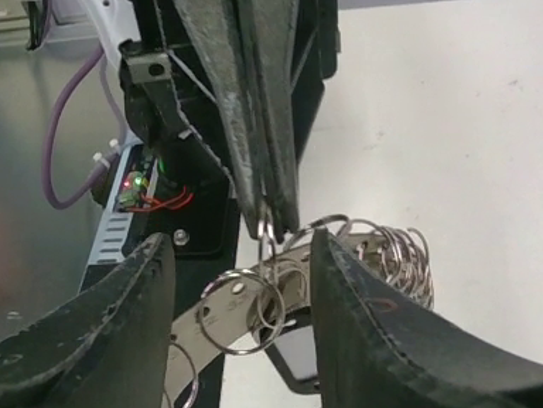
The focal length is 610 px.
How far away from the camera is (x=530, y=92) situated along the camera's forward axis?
0.572 m

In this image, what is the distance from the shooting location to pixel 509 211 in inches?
19.13

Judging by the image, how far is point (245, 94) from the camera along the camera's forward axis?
16.7 centimetres

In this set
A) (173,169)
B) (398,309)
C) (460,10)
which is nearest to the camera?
(398,309)

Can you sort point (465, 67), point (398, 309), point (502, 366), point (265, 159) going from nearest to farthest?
1. point (502, 366)
2. point (398, 309)
3. point (265, 159)
4. point (465, 67)

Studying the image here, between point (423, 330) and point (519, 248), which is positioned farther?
point (519, 248)

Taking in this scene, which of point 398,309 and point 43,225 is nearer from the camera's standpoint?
point 398,309

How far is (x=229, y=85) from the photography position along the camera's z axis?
0.166 meters

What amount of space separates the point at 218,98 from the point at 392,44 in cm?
52.6

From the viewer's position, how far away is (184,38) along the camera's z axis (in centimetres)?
19.5

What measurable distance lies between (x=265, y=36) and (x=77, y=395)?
0.407ft

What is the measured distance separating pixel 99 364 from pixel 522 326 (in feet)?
1.311

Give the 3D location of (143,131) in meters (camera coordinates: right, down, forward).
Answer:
(-0.101, -0.058, 0.475)

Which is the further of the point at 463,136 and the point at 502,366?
the point at 463,136

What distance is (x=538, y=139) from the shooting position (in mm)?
533

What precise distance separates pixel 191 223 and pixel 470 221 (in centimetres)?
22.7

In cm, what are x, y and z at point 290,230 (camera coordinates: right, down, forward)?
(0.5, 0.7, 16.7)

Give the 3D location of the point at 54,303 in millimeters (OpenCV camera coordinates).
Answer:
(-175, 80, 489)

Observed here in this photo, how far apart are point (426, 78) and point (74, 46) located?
43.1 cm

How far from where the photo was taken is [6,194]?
1.906 ft

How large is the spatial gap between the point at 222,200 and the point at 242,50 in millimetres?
369

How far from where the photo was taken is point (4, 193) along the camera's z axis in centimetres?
58.4

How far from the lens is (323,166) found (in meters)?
0.547
